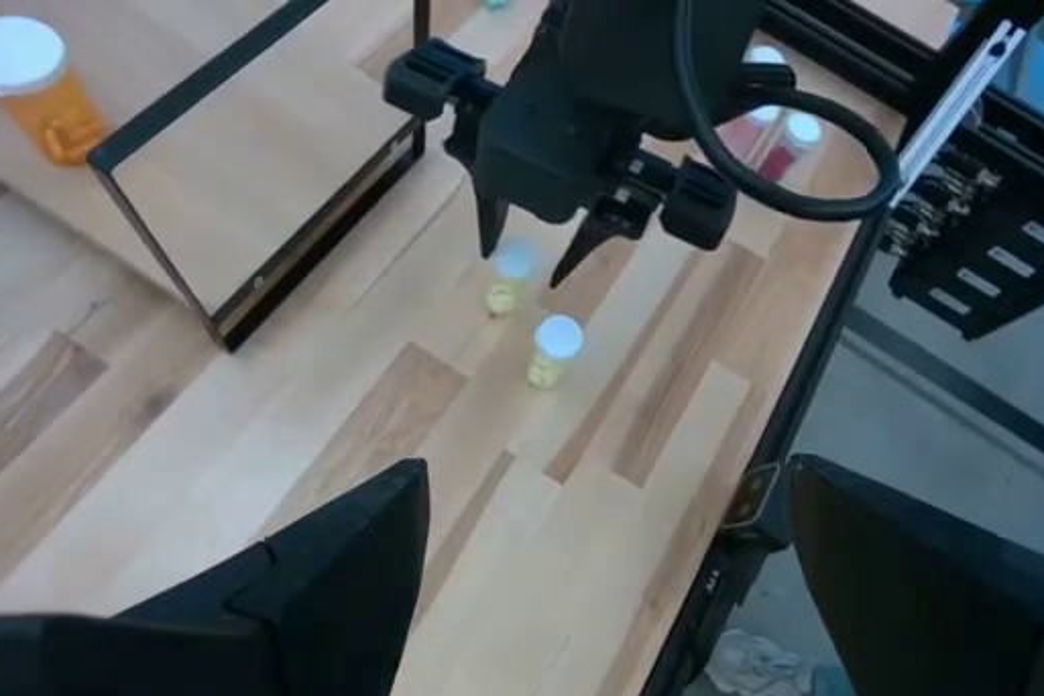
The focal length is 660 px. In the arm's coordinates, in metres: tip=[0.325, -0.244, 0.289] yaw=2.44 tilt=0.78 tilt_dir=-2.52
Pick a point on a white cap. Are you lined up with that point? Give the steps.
White cap: pixel (9, 47)
Where the gripper would land, going straight down: (449, 602)
Error right in the image ~ -0.243 m
Error up in the image ~ 0.252 m
Image right, in the arm's axes = (cos(yaw), sin(yaw)) = (cos(2.44), sin(2.44)) = (-0.764, 0.645)
Image up, in the arm's axes = (-sin(yaw), cos(yaw)) = (-0.645, -0.764)
Move = error right * image right + error up * image up = -0.243 * (-0.764, 0.645) + 0.252 * (-0.645, -0.764) = (0.023, -0.349) m
New position = tip + move = (0.325, -0.244) + (0.023, -0.349) = (0.348, -0.593) m
Distance to move = sqrt(0.023**2 + (-0.349)**2) = 0.350 m
Lined up (within 0.02 m)? 0.350 >= 0.02, so no
